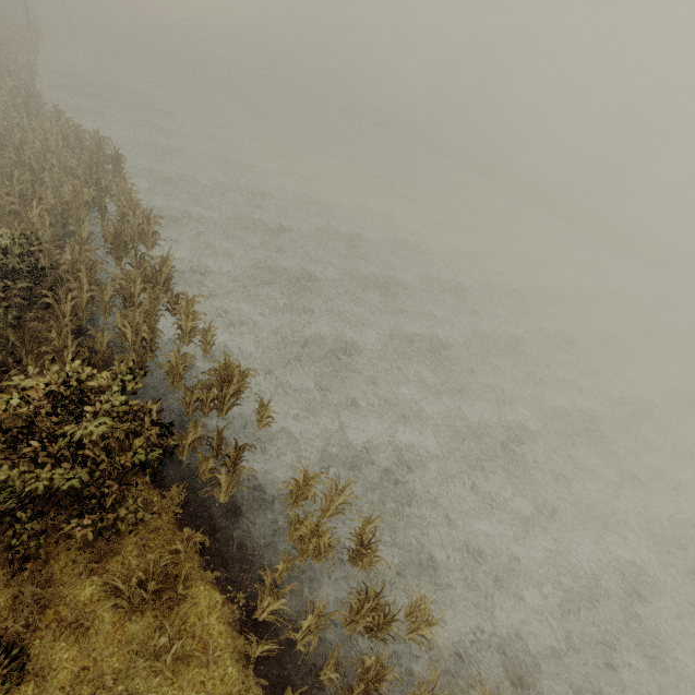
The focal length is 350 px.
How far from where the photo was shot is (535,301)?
23874 millimetres

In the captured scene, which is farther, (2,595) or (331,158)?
(331,158)

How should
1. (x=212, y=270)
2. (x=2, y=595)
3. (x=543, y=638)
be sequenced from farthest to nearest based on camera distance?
1. (x=212, y=270)
2. (x=543, y=638)
3. (x=2, y=595)

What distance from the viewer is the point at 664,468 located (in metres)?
14.6

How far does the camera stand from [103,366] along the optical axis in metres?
9.61

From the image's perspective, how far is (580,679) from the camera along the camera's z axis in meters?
7.88

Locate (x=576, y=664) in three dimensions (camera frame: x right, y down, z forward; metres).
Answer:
(5.28, 7.31, 8.06)

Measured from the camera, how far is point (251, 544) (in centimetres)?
775

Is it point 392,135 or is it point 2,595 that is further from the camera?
point 392,135

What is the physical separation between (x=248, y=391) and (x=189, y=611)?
18.6 ft

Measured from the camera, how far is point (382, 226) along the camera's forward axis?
84.8 feet

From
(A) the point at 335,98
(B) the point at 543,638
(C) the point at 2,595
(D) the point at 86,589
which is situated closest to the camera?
(C) the point at 2,595

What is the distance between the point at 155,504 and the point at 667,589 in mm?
14312

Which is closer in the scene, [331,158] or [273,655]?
[273,655]

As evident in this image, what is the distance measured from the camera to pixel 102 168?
16452mm
